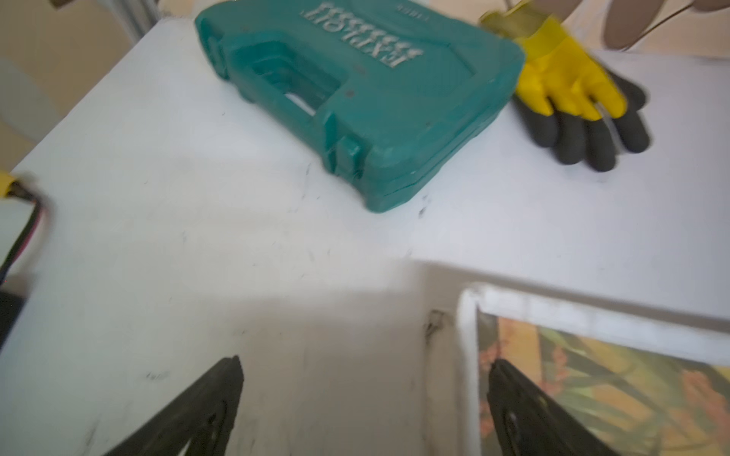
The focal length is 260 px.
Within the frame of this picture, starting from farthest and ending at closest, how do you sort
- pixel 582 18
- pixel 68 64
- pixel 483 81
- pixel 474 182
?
pixel 582 18
pixel 68 64
pixel 474 182
pixel 483 81

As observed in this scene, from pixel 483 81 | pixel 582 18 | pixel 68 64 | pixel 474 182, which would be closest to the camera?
pixel 483 81

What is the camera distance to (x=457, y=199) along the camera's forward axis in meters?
0.198

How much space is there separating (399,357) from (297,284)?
7.2 cm

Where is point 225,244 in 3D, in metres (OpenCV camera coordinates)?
(-0.092, 0.011, 0.170)

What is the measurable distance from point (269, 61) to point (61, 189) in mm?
180

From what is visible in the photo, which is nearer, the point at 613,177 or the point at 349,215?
the point at 349,215

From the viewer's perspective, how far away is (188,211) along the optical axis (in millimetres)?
181

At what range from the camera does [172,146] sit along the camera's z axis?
0.213m

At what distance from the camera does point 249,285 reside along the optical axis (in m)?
0.157

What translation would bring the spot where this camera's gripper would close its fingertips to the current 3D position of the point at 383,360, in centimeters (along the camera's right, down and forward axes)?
(1.1, 1.8, 4.5)

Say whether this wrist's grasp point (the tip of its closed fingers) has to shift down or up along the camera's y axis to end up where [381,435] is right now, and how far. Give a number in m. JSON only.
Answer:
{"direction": "down", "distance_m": 0.044}

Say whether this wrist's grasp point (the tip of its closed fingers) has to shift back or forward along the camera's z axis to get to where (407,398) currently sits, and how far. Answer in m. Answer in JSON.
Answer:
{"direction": "forward", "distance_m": 0.036}

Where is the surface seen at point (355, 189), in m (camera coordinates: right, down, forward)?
(-0.006, -0.027, 0.197)

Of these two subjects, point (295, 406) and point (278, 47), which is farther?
point (278, 47)

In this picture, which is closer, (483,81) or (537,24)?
(483,81)

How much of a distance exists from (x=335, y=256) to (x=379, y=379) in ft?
0.236

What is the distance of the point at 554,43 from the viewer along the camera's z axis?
0.281 meters

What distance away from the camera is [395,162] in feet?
0.483

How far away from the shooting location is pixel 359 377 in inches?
5.32

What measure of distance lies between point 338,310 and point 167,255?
116 millimetres

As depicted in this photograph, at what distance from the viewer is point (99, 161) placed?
0.201 m

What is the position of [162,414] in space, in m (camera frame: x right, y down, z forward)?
(-0.053, 0.046, 0.067)

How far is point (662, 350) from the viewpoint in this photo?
128 millimetres

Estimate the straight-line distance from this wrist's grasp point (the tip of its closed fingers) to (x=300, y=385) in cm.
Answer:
5.6

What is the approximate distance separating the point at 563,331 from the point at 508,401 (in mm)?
76

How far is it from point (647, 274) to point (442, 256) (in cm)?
14.1
